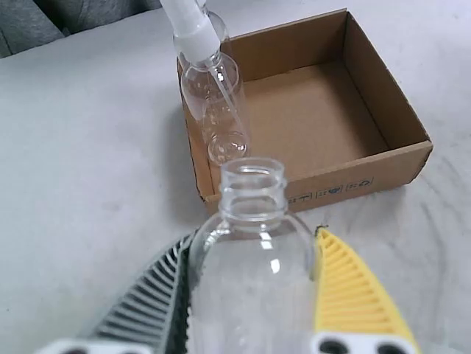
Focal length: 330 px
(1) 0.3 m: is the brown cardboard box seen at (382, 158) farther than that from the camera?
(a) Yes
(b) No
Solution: b
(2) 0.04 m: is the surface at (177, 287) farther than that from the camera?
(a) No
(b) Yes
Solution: b
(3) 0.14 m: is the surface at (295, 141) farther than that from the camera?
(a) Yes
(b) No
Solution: a
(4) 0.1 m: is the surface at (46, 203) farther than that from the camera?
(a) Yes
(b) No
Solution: a
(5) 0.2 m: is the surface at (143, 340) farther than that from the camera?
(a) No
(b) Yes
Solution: a
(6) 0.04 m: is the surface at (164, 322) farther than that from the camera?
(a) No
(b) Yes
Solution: b
